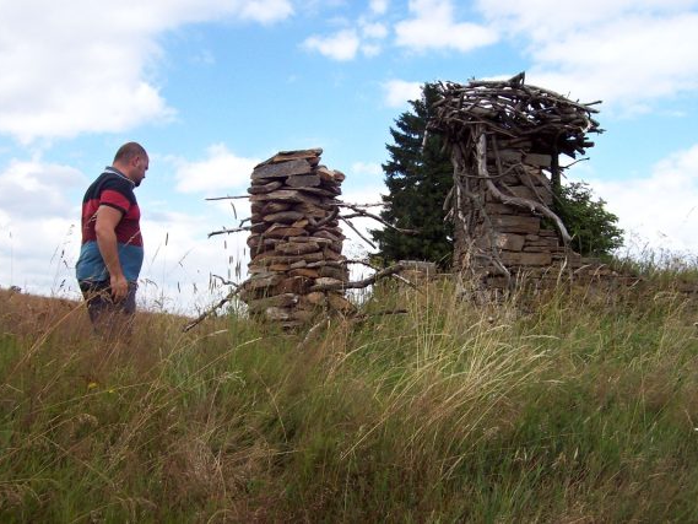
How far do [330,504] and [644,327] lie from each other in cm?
521

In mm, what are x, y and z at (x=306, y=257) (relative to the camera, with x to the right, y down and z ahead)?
(-414, -47, 6966)

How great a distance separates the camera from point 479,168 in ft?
32.8

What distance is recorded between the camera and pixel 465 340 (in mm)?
5900

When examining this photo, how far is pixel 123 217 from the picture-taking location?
551 centimetres

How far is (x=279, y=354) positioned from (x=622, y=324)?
4.42 metres

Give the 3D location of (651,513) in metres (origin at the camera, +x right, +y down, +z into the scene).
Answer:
(1.67, 1.39, 3.99)

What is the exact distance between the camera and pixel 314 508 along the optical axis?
351 cm

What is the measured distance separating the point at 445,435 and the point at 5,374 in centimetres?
247

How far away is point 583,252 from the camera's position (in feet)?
34.4

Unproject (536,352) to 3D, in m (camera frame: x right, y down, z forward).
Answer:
(1.62, 0.78, 6.24)

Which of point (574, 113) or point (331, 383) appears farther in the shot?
point (574, 113)

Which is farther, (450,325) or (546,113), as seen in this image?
(546,113)

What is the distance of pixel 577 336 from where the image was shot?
7.06 m

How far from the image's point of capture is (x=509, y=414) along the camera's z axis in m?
4.50

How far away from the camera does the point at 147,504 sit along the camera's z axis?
10.7ft

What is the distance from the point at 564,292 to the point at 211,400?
6049 mm

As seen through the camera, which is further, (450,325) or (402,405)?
(450,325)

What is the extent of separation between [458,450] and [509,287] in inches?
214

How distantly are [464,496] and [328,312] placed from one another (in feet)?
9.34

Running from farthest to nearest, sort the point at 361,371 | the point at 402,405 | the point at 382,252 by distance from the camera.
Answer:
the point at 382,252
the point at 361,371
the point at 402,405

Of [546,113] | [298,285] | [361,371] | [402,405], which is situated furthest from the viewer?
[546,113]

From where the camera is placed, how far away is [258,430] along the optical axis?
403 centimetres
